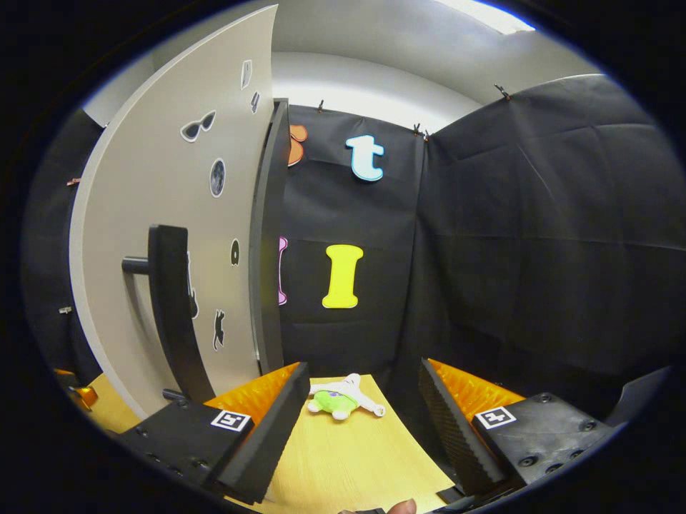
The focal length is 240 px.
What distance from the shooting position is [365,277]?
1.021m

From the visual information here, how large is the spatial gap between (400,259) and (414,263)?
71 millimetres

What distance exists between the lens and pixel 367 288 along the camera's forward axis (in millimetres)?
1027

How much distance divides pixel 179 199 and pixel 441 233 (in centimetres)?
95.9

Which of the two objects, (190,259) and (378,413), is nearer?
(190,259)

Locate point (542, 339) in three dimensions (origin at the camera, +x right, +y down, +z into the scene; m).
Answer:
(0.547, 0.259, 0.418)

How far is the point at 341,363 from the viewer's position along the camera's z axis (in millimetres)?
1013

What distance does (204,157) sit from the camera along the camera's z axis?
170mm

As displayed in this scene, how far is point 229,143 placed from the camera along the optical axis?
0.225 m

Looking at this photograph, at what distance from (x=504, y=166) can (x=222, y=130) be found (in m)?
0.834

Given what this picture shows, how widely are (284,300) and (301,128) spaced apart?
2.850 ft

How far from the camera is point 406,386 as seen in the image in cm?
99.1

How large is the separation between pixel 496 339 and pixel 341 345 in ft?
2.246

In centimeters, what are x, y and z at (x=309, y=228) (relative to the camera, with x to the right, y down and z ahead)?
(-14.0, -13.1, 92.9)

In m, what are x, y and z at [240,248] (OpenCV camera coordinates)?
(-0.161, -0.016, 0.336)

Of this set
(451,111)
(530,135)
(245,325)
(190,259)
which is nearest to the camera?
(190,259)

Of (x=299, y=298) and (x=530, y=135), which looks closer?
(x=530, y=135)

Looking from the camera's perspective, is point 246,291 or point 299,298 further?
point 299,298

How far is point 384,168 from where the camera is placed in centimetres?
102.3

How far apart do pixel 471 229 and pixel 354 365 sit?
2.949 ft

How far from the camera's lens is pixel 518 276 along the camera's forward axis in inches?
21.40

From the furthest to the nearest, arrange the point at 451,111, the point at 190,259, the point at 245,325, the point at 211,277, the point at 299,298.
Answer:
the point at 451,111 → the point at 299,298 → the point at 245,325 → the point at 211,277 → the point at 190,259

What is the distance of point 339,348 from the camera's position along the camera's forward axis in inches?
39.54
